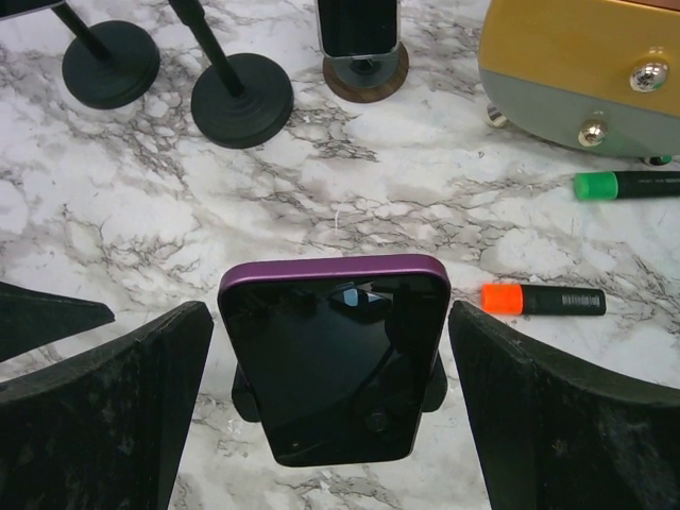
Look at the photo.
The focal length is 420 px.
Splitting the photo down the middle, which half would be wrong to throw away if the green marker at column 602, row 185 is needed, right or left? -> right
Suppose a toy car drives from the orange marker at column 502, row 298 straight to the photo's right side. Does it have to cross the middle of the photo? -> no
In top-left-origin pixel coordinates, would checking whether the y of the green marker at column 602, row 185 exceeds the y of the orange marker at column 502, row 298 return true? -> no
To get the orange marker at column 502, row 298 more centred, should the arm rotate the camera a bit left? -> no
